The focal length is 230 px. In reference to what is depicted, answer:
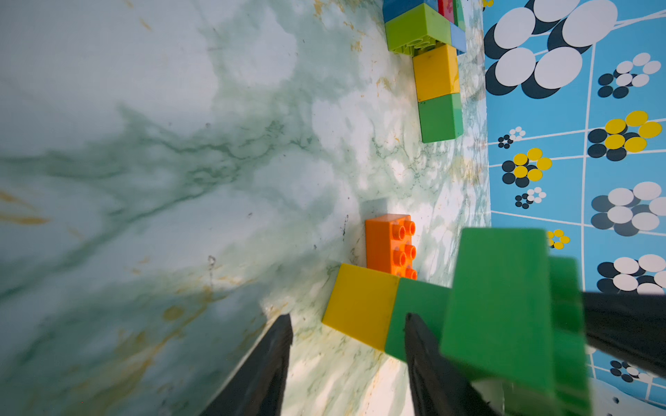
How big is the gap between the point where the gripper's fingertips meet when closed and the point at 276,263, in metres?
0.038

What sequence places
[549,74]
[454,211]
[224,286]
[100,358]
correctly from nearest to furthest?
[100,358] → [224,286] → [454,211] → [549,74]

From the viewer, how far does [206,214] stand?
82 millimetres

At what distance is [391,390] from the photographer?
0.606 ft

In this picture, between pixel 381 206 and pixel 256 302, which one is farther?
pixel 381 206

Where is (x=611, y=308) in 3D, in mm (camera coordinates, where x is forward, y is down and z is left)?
(64, 29, -73)

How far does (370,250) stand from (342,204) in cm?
3.7

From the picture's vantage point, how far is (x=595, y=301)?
0.066 meters

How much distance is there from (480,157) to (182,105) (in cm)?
51.9

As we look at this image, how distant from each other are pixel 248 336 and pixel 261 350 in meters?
0.028

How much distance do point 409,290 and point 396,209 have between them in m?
0.093

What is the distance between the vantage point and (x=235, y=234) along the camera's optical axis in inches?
3.56

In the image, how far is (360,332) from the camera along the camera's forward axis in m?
0.112

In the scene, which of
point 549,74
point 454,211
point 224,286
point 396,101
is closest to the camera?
point 224,286

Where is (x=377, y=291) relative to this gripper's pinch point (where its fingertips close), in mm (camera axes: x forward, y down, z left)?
(21, -6, -17)

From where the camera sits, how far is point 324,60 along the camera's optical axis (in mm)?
128

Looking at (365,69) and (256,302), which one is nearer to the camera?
(256,302)

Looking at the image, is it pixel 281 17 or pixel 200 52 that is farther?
pixel 281 17

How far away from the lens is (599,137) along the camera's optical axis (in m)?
0.480

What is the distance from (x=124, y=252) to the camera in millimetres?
66

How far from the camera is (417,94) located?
8.91 inches

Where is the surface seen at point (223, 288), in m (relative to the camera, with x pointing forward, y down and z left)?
(0.087, 0.032, 0.045)

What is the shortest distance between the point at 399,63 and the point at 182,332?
0.216 meters

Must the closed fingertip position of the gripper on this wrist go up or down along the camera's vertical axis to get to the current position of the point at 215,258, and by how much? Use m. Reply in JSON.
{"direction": "up", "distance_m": 0.029}

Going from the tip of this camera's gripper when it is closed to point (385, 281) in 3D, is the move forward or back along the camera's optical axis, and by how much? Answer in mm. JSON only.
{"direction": "forward", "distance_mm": 21}

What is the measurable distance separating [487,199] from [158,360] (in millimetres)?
618

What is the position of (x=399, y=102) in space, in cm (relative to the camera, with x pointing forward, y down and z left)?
(19.8, -7.4, -4.8)
